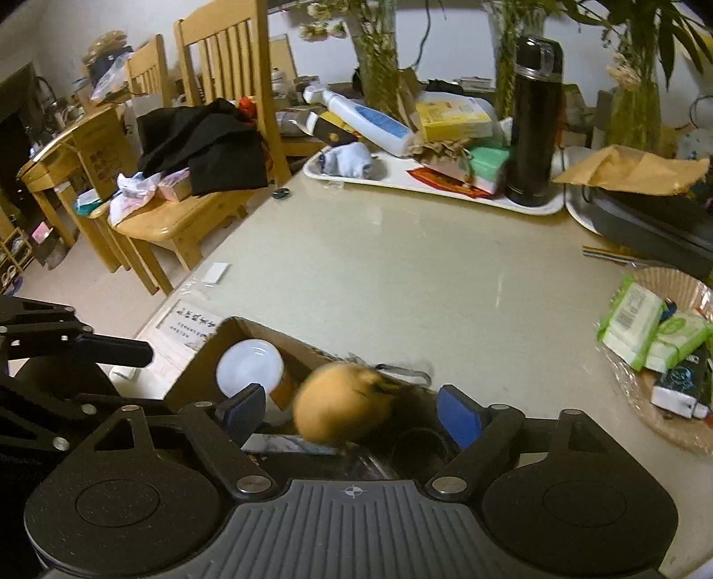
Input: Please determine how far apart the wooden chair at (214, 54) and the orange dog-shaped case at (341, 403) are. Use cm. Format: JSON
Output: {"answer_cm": 101.4}
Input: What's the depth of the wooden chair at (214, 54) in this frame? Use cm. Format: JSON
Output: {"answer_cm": 69.1}
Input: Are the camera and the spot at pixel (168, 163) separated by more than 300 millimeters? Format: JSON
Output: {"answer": true}
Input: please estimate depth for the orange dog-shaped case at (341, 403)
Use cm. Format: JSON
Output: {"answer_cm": 18.5}
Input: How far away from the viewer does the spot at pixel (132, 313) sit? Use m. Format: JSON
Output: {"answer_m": 1.093}
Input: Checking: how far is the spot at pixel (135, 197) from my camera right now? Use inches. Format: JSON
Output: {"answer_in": 25.4}
